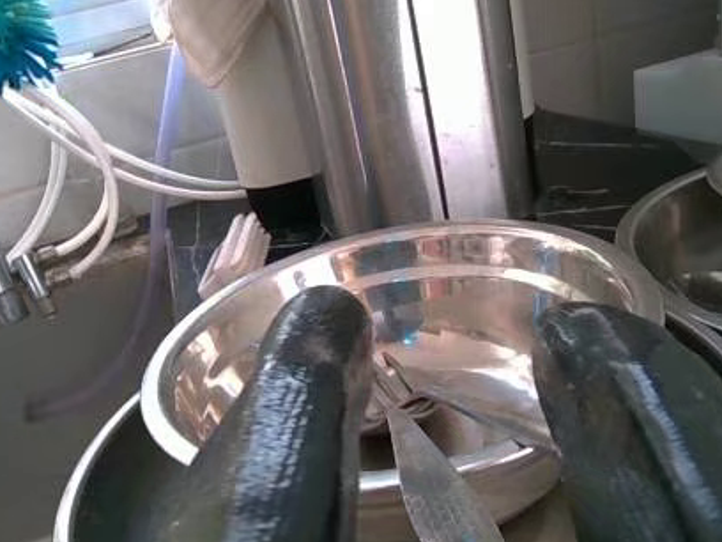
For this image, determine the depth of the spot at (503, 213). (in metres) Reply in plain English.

Its depth is about 0.375 meters.

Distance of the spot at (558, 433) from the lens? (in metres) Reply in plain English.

Roughly 0.088 meters.

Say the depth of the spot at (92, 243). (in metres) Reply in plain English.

Depth: 0.427 meters.

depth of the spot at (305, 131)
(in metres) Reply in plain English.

It's 0.392 meters away.

